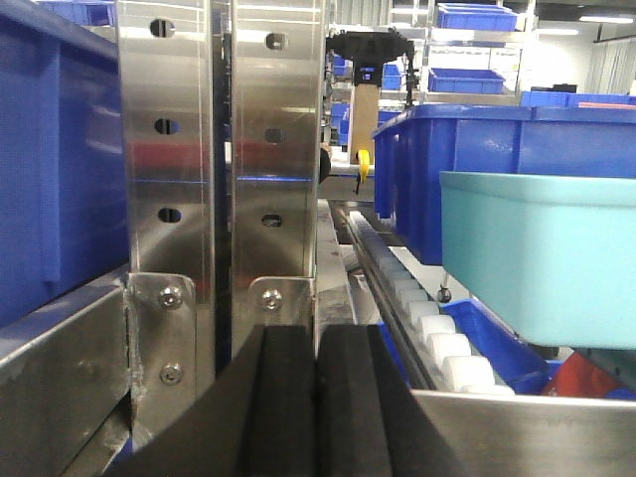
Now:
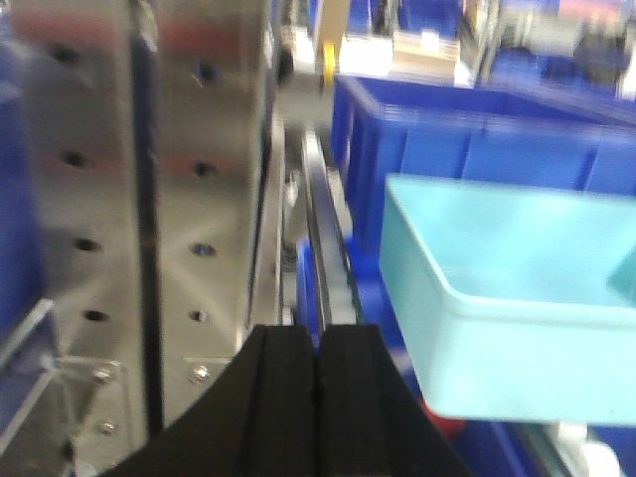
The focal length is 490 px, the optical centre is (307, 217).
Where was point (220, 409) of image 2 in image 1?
on the gripper
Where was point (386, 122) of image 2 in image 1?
[433, 113]
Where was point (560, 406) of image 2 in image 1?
out of view
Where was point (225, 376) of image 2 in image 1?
on the gripper
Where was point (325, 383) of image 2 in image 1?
on the gripper
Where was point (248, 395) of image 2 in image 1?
on the gripper
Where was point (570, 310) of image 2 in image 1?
out of view
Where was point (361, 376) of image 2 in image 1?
on the gripper
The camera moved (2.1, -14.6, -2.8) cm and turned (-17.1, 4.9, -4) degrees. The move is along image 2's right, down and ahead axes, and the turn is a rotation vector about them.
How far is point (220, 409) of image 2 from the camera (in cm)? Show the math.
Match in image 1: it moves with the camera, so can't triangulate
Depth ≈ 8.2 cm
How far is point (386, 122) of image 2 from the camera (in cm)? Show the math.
Match in image 1: (433, 113)
Lens distortion: small
With the camera's turn undone = (433, 113) rotated by (17.1, -4.9, 4) degrees = (414, -42)
Disparity in y = -42 - 122 = -164 px
Pixels from centre = -42 - 217 = -259 px
Depth = (focal length × move down - pixels from centre × move ahead) / disparity = (490 × (-14.6) - (-259) × (-2.8)) / (-164) = (-7154 - 725.2) / (-164) = -7879.2 / (-164) = 48.0 cm
